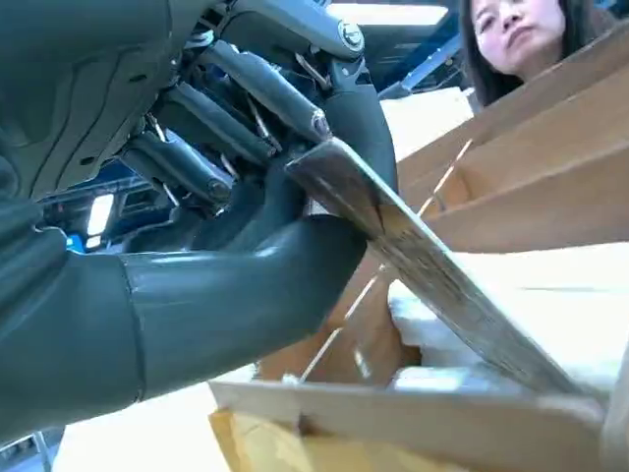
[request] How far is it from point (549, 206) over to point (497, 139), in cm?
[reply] The estimated distance from point (497, 139) to point (549, 206) is 7 centimeters.
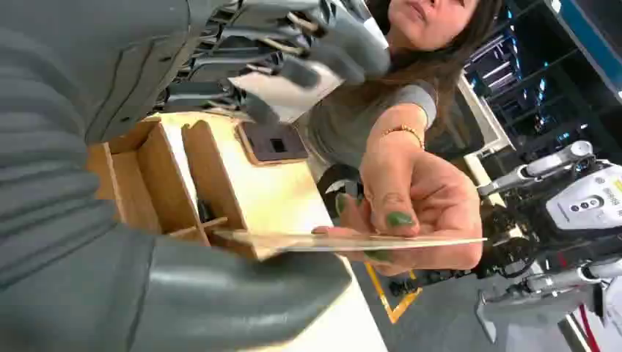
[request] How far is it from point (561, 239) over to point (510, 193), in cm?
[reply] The estimated distance from point (510, 193) to point (561, 239) is 30 centimeters.
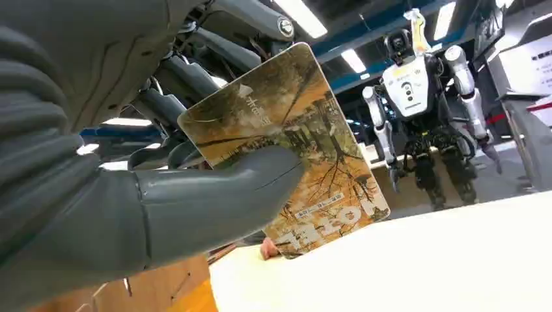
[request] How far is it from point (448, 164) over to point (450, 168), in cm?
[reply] The estimated distance from point (450, 168) to point (448, 164) is 2 centimeters.
